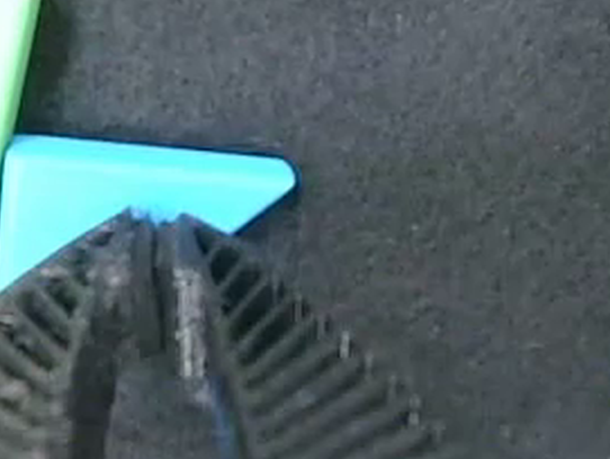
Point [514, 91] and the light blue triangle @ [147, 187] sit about 4.8 centimetres from each other.
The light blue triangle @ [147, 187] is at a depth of 11.7 centimetres.
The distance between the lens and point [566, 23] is 12.6 centimetres.
